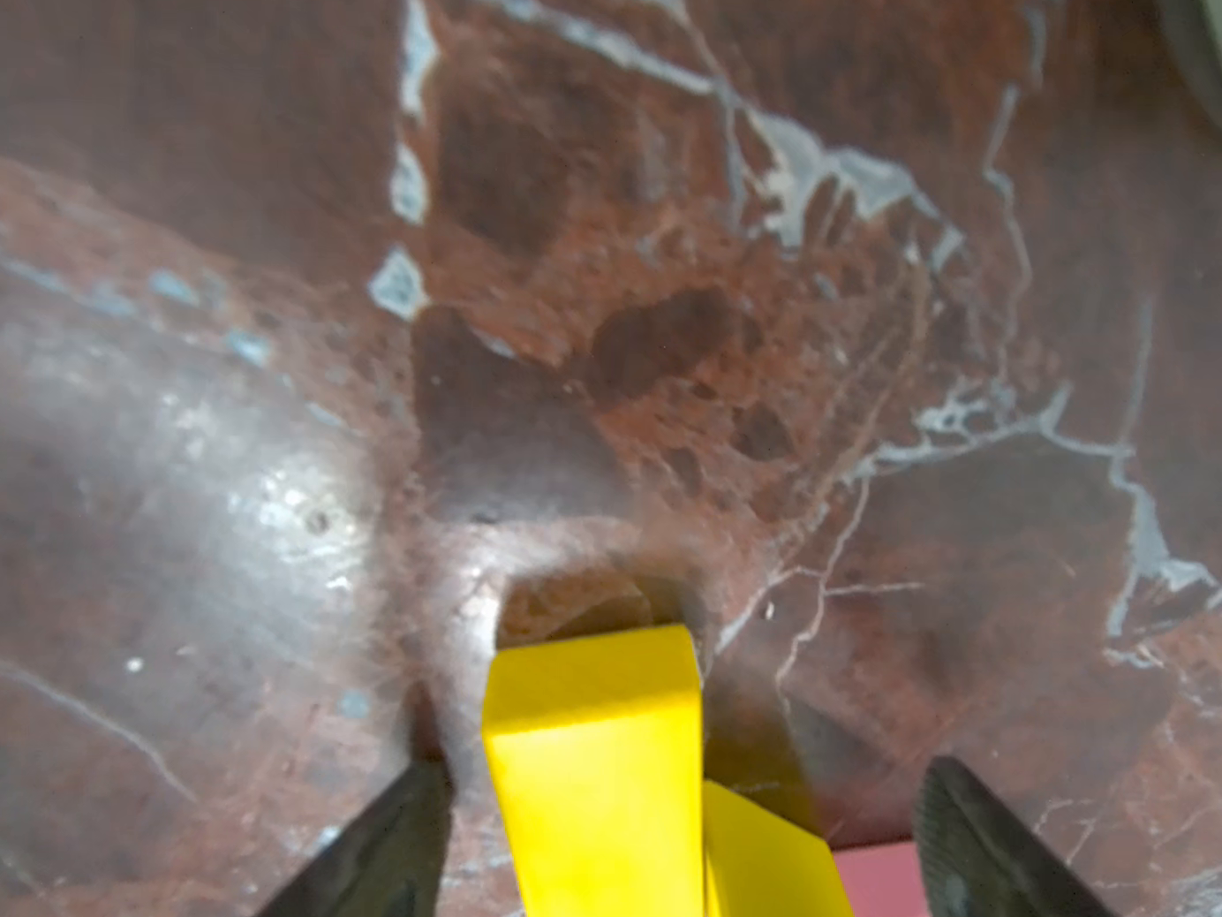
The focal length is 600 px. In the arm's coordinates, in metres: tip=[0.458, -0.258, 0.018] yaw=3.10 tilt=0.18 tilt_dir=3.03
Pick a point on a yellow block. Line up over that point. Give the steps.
Yellow block: pixel (599, 799)
Spot straight below the gripper: (683, 791)
Gap right in the image: about -0.013 m
Gap up in the image: about 0.010 m
Image right, in the arm's axes = (cos(yaw), sin(yaw)) = (cos(3.10), sin(3.10)) = (-0.999, 0.042)
Image up, in the arm's axes = (-sin(yaw), cos(yaw)) = (-0.042, -0.999)
Move = gap right * image right + gap up * image up = -0.013 * (-0.999, 0.042) + 0.010 * (-0.042, -0.999) = (0.013, -0.011) m
New position = tip + move = (0.458, -0.258) + (0.013, -0.011) = (0.471, -0.269) m
Length of the move = sqrt(0.013^2 + (-0.011)^2) = 0.017 m
Lined up to begin with (within 0.02 m)? 0.017 < 0.02, so yes
